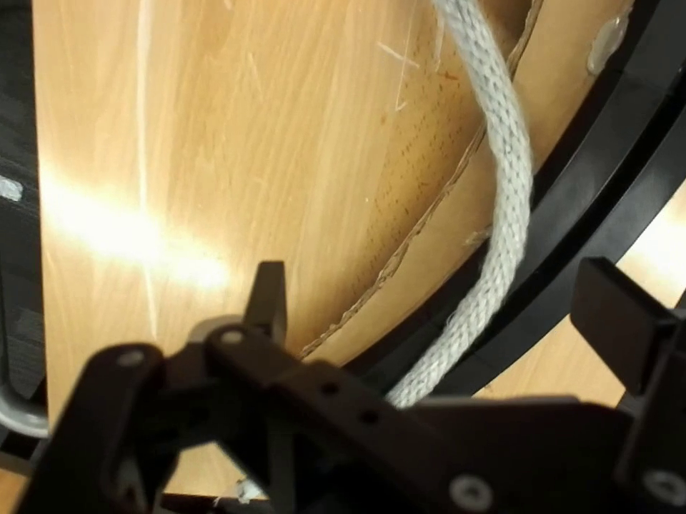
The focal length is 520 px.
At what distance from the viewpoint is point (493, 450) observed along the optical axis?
3.22 inches

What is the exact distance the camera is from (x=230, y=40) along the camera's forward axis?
0.308m

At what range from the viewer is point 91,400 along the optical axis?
9.2 cm

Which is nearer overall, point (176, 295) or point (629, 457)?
point (629, 457)

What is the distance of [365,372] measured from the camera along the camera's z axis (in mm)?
366

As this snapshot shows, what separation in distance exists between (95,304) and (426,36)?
29.0 cm

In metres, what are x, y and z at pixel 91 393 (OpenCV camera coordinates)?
(-0.044, 0.024, 0.093)

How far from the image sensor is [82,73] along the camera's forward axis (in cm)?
31.3

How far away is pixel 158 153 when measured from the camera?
33.5cm

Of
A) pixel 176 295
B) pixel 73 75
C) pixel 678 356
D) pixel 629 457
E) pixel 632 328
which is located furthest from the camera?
pixel 176 295

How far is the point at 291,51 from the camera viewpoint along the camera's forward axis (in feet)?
1.021

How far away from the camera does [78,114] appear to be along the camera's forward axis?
323 mm

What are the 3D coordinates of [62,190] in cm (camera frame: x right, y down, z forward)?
(-18.1, -4.3, 34.3)

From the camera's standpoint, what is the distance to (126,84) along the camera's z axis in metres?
0.317

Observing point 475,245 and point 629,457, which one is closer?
point 629,457

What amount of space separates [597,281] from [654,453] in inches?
3.27

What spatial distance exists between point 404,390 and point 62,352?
0.258m

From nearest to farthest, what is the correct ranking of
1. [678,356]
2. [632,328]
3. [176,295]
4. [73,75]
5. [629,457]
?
[629,457], [678,356], [632,328], [73,75], [176,295]

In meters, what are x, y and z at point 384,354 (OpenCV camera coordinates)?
(0.029, 0.068, 0.364)

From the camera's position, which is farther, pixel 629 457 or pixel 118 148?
pixel 118 148

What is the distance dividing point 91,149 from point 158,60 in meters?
0.072

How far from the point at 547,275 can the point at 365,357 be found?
0.137 m

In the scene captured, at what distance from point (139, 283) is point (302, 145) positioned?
0.154m
